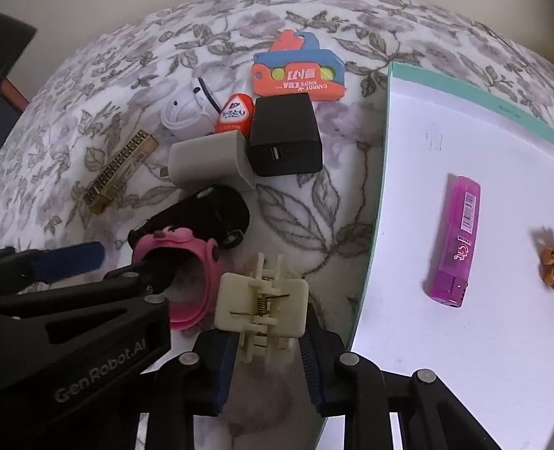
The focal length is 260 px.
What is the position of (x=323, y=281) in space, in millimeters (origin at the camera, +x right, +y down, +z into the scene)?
(26, 30, 138)

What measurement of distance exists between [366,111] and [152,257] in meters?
0.176

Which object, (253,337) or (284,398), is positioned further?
(284,398)

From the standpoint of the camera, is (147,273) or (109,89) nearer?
(147,273)

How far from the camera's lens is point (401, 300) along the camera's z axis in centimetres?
12.4

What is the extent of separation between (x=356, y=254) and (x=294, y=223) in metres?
0.040

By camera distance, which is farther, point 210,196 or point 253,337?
point 210,196

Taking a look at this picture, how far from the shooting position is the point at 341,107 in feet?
0.594

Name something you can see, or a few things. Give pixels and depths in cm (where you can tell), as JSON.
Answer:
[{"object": "purple lighter", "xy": [456, 240], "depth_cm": 11.9}, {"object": "tray", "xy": [388, 157]}]

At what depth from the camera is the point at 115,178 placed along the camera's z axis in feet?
0.593

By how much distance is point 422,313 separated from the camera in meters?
0.119

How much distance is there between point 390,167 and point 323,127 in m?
0.056

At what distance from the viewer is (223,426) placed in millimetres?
114

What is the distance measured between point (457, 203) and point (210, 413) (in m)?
0.160

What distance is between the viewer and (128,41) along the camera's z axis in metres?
0.346

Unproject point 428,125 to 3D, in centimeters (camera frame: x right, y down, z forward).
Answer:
(11.4, -7.7, 16.1)

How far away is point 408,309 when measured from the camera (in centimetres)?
12.1

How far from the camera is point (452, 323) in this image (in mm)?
113
